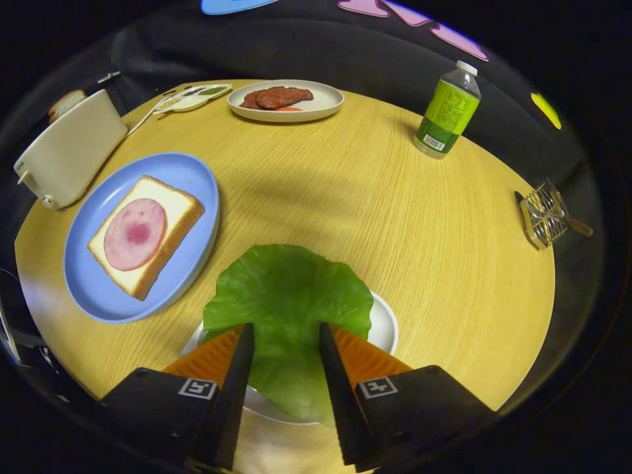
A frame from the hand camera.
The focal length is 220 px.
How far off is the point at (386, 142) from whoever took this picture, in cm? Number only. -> 28.6
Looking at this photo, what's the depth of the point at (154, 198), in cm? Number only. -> 16.5
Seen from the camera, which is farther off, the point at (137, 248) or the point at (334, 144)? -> point at (334, 144)
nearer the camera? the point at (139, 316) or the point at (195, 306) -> point at (139, 316)
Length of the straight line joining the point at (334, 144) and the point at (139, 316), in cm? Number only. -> 30.6
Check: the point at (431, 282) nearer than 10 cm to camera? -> no
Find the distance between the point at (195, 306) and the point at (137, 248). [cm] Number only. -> 7.8
